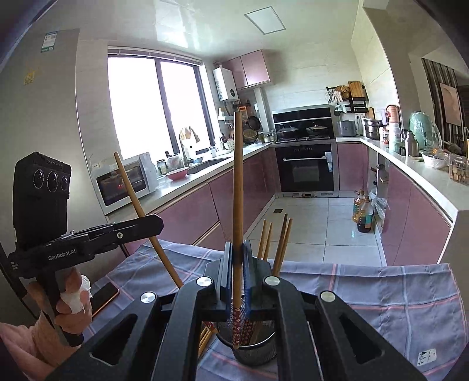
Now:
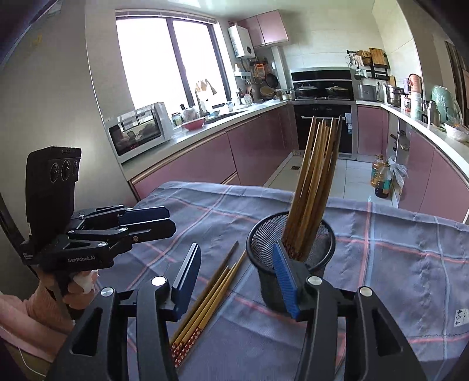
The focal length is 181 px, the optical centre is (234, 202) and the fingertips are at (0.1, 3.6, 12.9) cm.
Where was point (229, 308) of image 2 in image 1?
[207, 361]
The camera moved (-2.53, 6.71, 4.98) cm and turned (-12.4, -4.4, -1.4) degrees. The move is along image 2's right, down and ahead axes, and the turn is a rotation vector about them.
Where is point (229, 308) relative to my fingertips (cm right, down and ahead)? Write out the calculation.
Same point in image 1: (207, 361)
Lens distortion: too large to triangulate
Depth by eye ≈ 21.0 cm
Right of the camera ≈ -0.7 cm
Down from the camera ≈ 14.0 cm
Offset = (right, down, depth) − fingertips = (-0.7, 14.0, 21.0) − (0.1, 3.6, 12.9) = (-0.8, 10.4, 8.1) cm
Between the fingers? no
